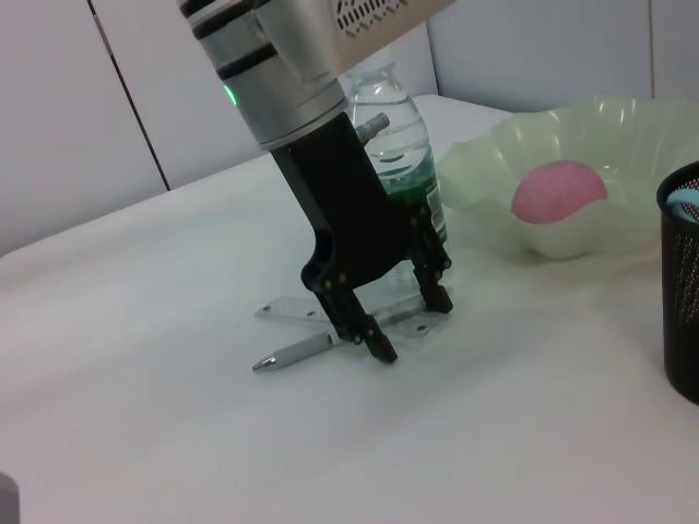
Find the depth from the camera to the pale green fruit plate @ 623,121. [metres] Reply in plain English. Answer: The camera is 0.558 m from the pale green fruit plate @ 623,121.
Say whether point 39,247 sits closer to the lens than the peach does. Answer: no
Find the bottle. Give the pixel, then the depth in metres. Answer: 395,143, 0.444 m
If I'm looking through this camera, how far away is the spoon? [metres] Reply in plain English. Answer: I can't tell, because I don't see any spoon.
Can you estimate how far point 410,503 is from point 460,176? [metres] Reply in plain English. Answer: Looks like 0.305 m.
